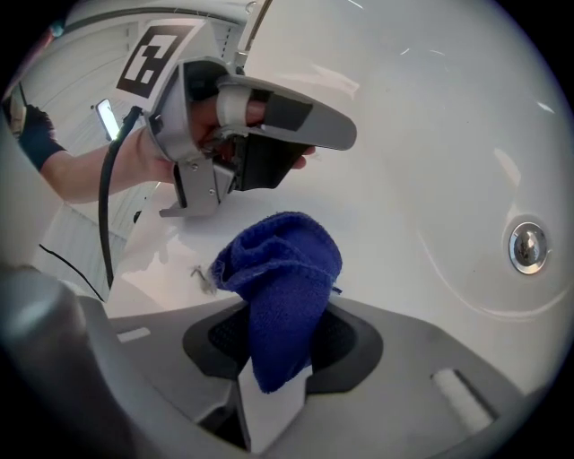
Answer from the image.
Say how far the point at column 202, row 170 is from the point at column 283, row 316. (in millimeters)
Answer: 110 mm.
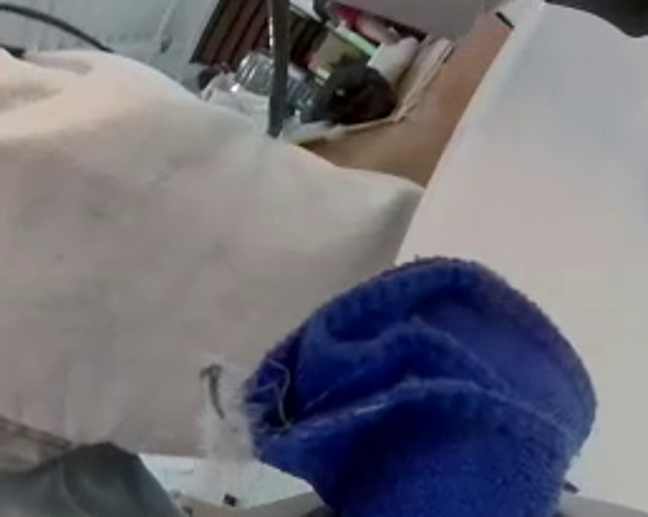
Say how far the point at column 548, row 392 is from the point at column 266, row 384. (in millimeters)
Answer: 65 mm.
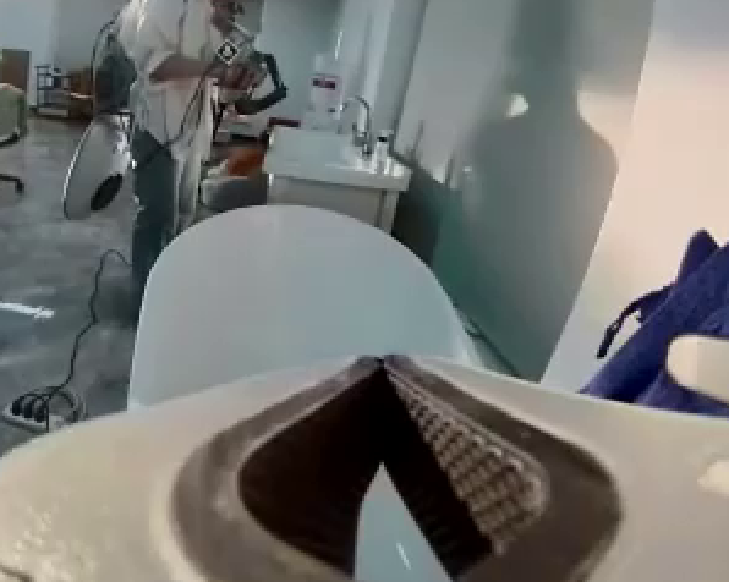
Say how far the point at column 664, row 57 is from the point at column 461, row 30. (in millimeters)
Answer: 1155 mm.
